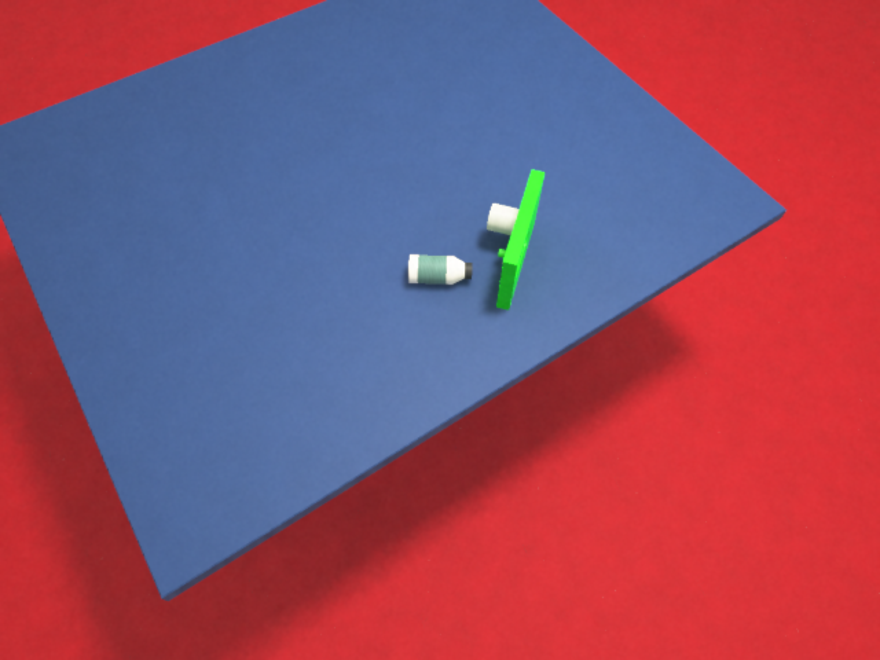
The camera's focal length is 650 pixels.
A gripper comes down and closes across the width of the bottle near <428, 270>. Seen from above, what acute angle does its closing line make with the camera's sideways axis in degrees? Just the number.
88
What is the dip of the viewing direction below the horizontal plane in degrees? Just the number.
60
